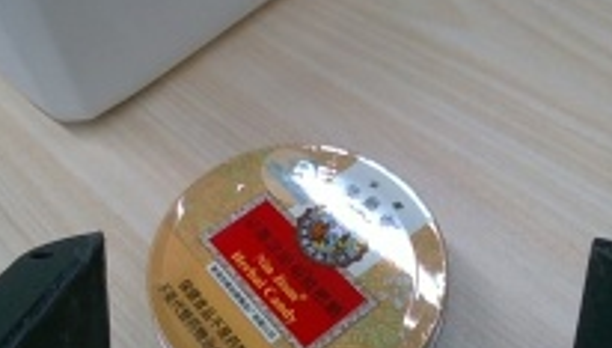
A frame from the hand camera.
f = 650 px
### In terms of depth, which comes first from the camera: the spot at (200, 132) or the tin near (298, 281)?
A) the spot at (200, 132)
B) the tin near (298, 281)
B)

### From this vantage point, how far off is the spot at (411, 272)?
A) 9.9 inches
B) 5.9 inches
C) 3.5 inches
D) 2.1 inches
B)

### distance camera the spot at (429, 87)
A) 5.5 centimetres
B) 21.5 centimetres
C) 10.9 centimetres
B)

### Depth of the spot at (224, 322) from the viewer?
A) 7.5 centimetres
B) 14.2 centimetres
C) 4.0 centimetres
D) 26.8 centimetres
B)

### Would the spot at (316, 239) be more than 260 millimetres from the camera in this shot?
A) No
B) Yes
A)

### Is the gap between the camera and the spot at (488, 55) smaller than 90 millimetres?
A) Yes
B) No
B)

